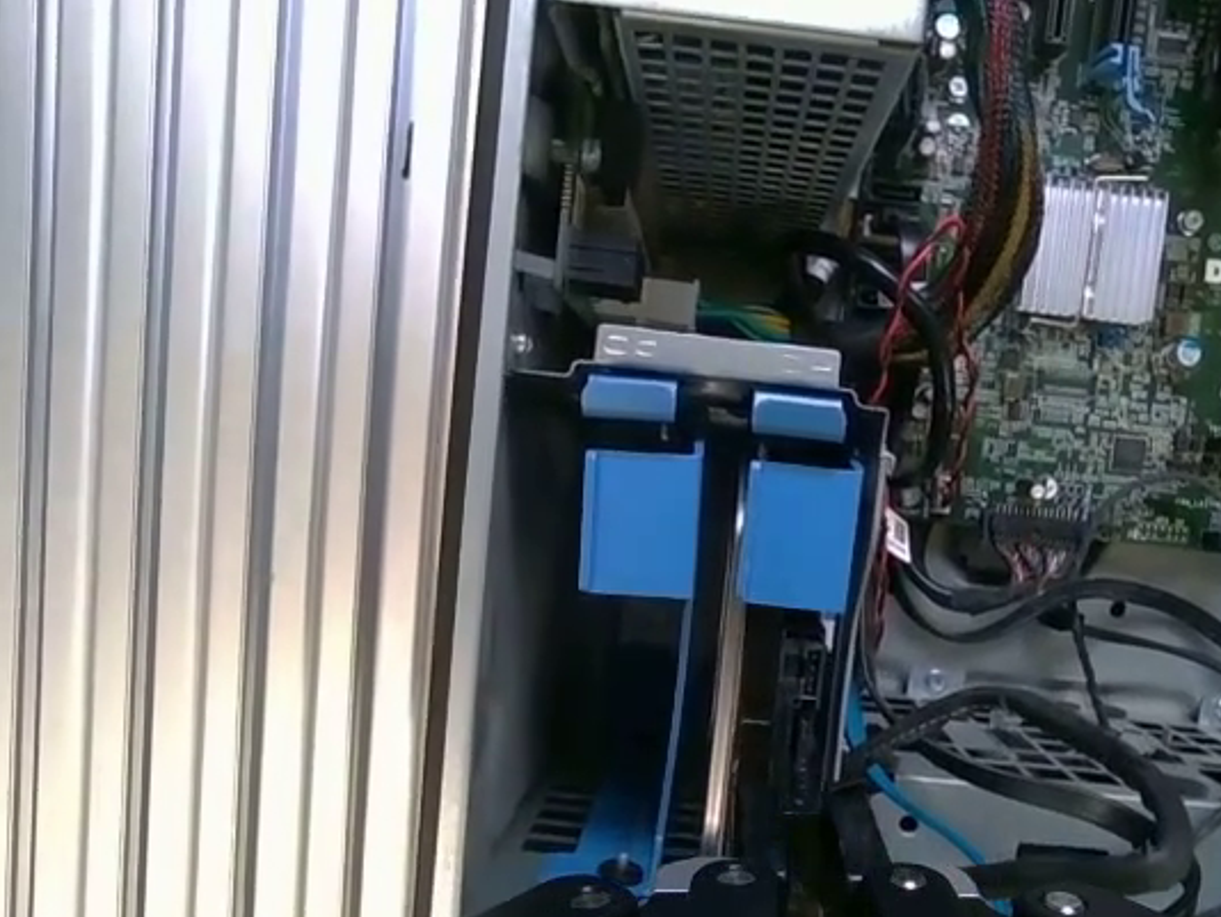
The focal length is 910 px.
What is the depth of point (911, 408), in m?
0.284
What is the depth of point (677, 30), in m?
0.153
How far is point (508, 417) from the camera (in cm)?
15.5
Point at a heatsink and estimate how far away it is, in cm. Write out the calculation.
Position in the image: (1103, 236)
Edges: (1085, 318), (1104, 182)
Size in pixels = sqrt((1104 - 1085)**2 + (318 - 182)**2) = 137 px
True size ~ 4.3 cm
Depth = focal length * true size / size in pixels = 910 * 4.3 / 137 = 28.6 cm
